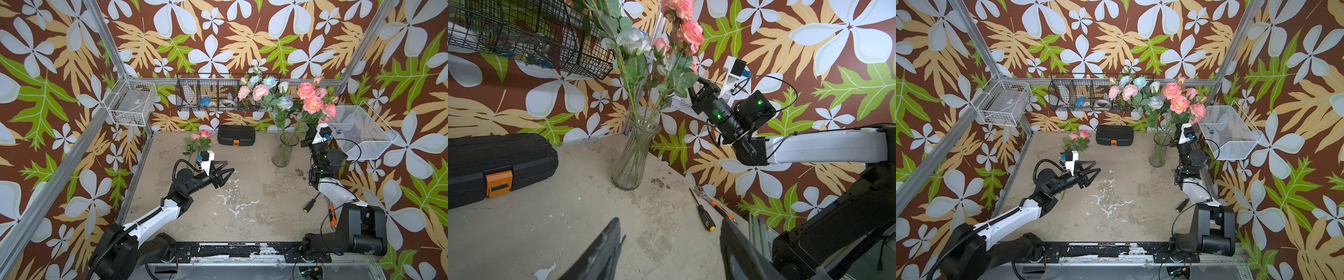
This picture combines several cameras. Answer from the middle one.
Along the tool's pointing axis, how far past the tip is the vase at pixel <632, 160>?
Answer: Close to 0.350 m.
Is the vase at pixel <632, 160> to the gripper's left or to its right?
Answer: Left, as far as I can tell.
